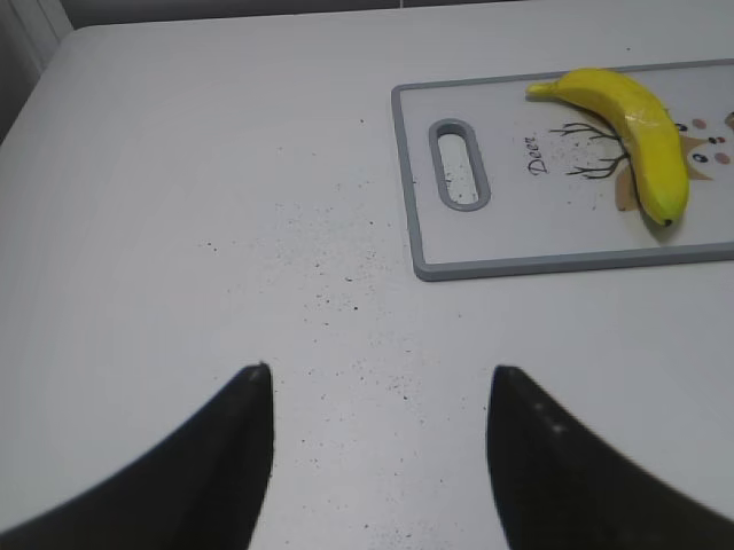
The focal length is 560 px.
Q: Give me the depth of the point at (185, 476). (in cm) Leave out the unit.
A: 7.7
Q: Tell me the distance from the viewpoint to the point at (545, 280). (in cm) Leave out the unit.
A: 40.3
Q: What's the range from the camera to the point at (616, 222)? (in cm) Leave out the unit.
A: 42.2
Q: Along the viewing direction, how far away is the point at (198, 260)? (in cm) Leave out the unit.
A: 42.7
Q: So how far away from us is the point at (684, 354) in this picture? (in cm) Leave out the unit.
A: 36.2
